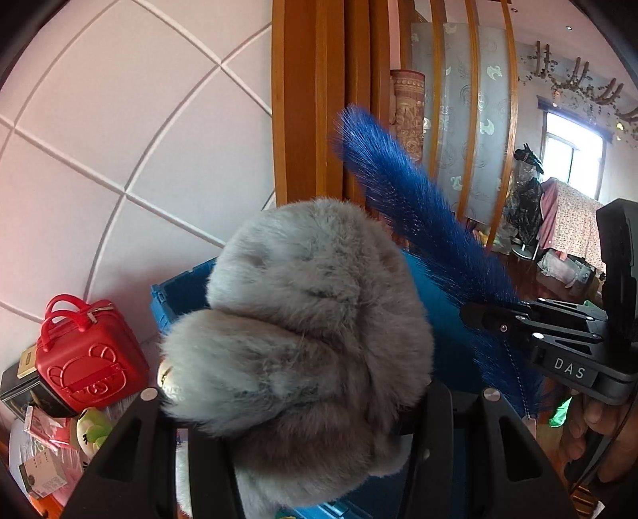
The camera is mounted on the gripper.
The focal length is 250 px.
(1) I'm checking: the grey plush toy at [303, 335] further than 3 centimeters from the camera? Answer in JSON.
Solution: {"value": true}
(2) I'm checking: pixel [411, 334] further than 3.9 centimeters from the camera? Answer in JSON.
Solution: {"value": true}
(3) I'm checking: pixel [516, 240] further than 160 centimeters from the camera? Answer in JSON.
Solution: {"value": true}
